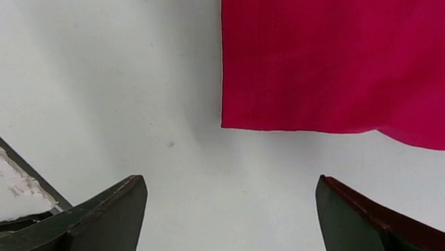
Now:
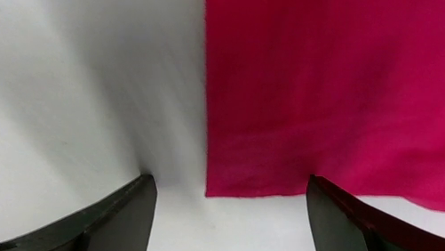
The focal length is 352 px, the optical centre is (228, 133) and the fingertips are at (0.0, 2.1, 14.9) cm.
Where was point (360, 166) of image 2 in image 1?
[342, 98]
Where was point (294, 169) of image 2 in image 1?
[291, 101]
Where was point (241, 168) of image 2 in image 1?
[248, 98]
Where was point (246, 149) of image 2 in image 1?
[251, 77]
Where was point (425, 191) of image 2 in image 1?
[398, 123]
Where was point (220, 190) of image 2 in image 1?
[233, 121]
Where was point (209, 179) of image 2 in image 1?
[224, 109]
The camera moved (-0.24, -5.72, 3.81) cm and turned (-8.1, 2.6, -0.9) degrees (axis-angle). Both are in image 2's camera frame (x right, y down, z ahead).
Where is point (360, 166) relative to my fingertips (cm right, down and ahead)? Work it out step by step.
In image 1: (342, 98)
Lens distortion: small
Corrected for the turn = (342, 98) rotated by (8.1, -2.6, 0.9) degrees = (328, 49)
Disparity in y = 49 - 166 = -117 px
Pixels from centre = 49 - 133 = -84 px
Depth = (focal length * move down - pixels from centre * move ahead) / disparity = (352 * (-5.72) - (-84) * 3.81) / (-117) = (-2013.44 - (-320.04)) / (-117) = -1693.4 / (-117) = 14.5 cm
Right of the camera = (x - centre x) * depth / focal length = (360 - 228) * 14.5 / 352 = 5.4 cm
Down from the camera = (y - centre y) * depth / focal length = (166 - 133) * 14.5 / 352 = 1.4 cm
From the fingertips = (right, down, depth) - fingertips = (5.4, 1.4, 14.5) - (0.0, 2.1, 14.9) = (5.4, -0.7, -0.4) cm
Between the fingers? no
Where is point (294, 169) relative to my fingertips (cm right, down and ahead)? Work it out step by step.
In image 1: (291, 101)
Lens distortion: small
Corrected for the turn = (291, 101) rotated by (8.1, -2.6, 0.9) degrees = (277, 51)
Disparity in y = 51 - 169 = -118 px
Pixels from centre = 51 - 133 = -82 px
Depth = (focal length * move down - pixels from centre * move ahead) / disparity = (352 * (-5.72) - (-82) * 3.81) / (-118) = (-2013.44 - (-312.42)) / (-118) = -1701.02 / (-118) = 14.4 cm
Right of the camera = (x - centre x) * depth / focal length = (294 - 228) * 14.4 / 352 = 2.7 cm
Down from the camera = (y - centre y) * depth / focal length = (169 - 133) * 14.4 / 352 = 1.5 cm
From the fingertips = (right, down, depth) - fingertips = (2.7, 1.5, 14.4) - (0.0, 2.1, 14.9) = (2.7, -0.6, -0.5) cm
Between the fingers? maybe
